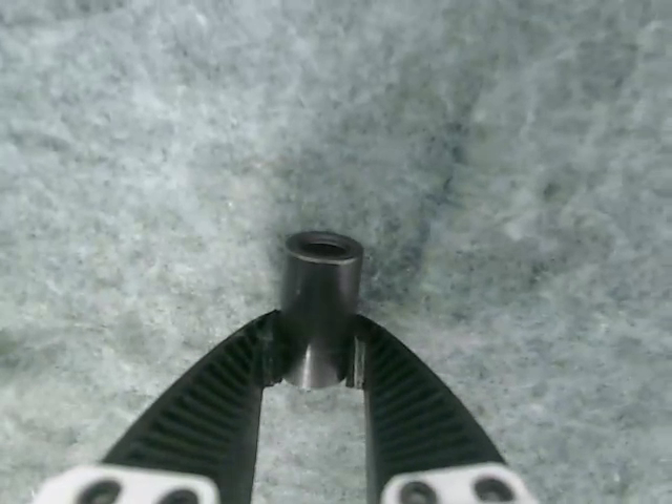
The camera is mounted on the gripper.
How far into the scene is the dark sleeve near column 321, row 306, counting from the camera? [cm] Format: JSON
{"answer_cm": 10.7}
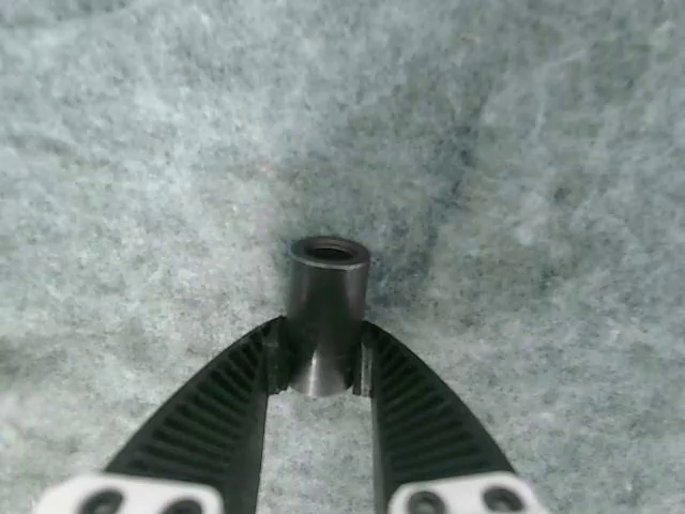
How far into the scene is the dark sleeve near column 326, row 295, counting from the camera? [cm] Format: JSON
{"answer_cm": 10.5}
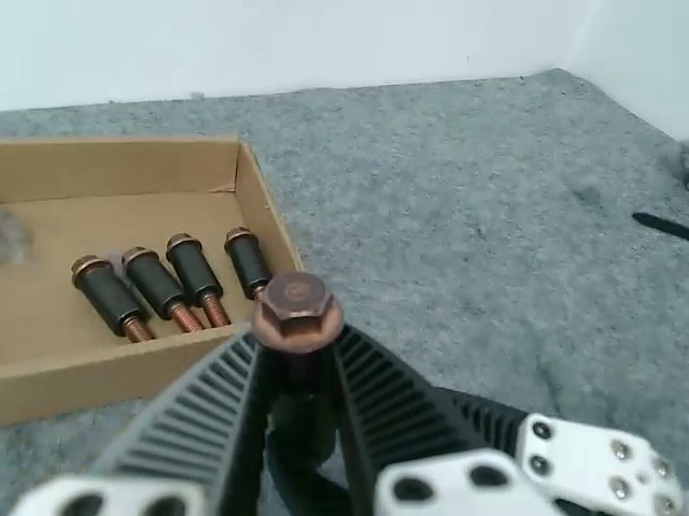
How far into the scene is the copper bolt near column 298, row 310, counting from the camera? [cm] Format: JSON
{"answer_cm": 11.5}
